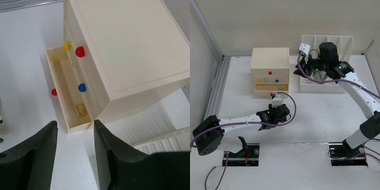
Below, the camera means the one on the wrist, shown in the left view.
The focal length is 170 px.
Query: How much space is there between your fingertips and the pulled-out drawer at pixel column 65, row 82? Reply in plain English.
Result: Distance from the fingertips to the pulled-out drawer at pixel column 65, row 82: 35.2cm.
